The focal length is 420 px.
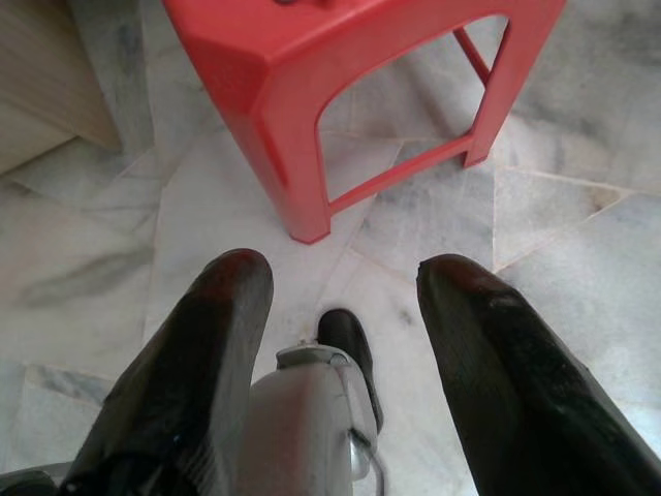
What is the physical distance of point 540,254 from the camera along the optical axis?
2.079ft

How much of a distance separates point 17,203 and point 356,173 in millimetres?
612

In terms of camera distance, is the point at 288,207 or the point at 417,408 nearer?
the point at 288,207

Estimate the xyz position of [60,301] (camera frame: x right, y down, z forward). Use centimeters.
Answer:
(-45.8, 10.4, 71.2)

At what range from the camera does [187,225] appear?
693 millimetres

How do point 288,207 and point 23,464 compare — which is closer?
point 288,207

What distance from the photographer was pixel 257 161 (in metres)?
0.359

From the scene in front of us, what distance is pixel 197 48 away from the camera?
0.776ft

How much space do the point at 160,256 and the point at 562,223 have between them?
2.100 ft

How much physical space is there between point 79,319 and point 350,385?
591 millimetres

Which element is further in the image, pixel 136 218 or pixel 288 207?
pixel 136 218

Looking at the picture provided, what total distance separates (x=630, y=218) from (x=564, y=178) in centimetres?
11.2

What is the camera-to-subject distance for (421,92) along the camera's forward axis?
0.673 m

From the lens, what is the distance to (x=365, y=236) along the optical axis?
656 millimetres

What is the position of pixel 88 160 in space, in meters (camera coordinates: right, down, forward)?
(-0.424, -0.140, 0.736)

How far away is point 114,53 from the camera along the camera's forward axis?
0.764 metres

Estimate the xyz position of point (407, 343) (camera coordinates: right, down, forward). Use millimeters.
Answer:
(119, 157, 636)

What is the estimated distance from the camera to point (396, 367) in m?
0.634

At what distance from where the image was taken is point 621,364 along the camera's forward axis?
612 mm

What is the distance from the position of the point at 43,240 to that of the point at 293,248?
0.448 metres

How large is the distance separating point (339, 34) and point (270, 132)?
91mm
